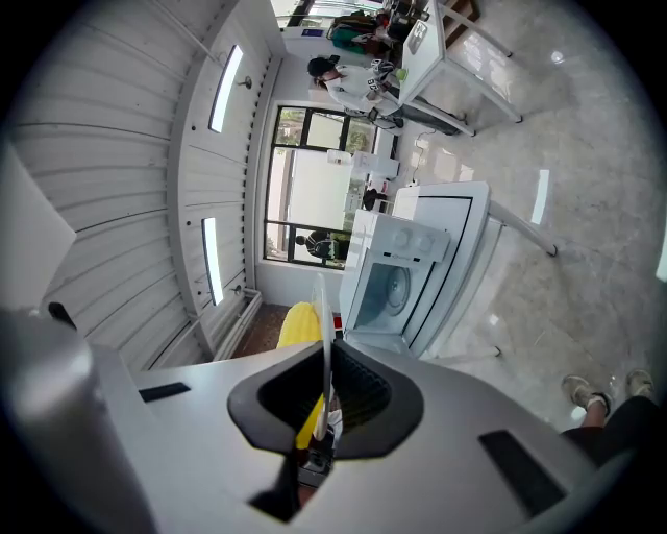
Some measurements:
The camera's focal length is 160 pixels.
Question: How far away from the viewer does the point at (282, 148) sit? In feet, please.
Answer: 10

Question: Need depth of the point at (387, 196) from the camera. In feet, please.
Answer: 9

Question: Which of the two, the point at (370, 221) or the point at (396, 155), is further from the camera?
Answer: point at (396, 155)

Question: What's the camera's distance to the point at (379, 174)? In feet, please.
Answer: 9

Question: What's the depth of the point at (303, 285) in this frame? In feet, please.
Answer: 13

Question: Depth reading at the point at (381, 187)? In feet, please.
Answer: 9

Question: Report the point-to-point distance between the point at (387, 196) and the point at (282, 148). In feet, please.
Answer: 8

